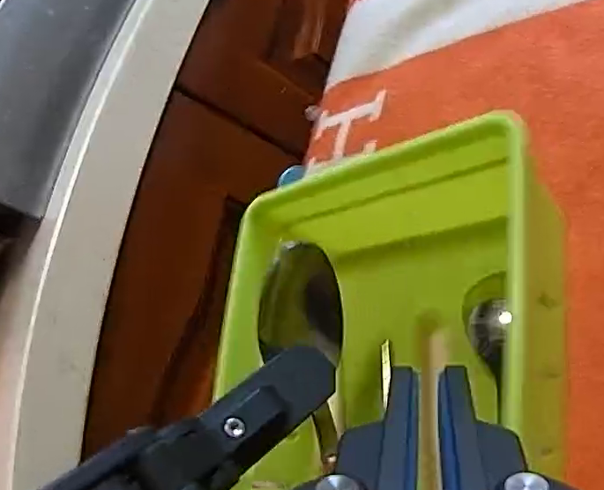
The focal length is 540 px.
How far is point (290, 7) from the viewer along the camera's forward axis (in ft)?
1.369

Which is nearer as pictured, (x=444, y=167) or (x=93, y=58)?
(x=444, y=167)

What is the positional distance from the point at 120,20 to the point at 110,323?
21.2 cm

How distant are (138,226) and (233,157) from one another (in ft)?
0.287

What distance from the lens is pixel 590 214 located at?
0.493ft

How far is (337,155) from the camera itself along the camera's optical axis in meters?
0.258

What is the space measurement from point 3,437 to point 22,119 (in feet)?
0.605

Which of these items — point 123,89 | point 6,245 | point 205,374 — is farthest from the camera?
point 6,245

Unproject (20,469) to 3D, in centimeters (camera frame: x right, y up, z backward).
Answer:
(-14.6, -10.7, -22.6)

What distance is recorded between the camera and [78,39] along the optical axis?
33.0cm

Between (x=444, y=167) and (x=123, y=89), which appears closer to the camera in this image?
(x=444, y=167)

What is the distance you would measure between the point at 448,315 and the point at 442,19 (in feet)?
0.482

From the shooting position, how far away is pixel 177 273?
327 millimetres

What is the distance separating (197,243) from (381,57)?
0.528ft

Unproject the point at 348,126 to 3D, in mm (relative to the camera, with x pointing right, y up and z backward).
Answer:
(22, 58, -260)

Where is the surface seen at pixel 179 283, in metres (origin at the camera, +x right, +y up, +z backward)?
(-0.076, -0.023, -0.327)

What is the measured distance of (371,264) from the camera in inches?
8.40

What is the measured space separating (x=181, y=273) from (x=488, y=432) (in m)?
0.262

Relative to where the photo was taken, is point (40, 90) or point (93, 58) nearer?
point (40, 90)

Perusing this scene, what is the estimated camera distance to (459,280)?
0.179 metres

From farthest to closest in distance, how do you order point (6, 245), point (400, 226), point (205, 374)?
point (6, 245) → point (205, 374) → point (400, 226)

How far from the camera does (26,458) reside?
0.752ft

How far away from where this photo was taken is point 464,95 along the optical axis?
0.209 metres
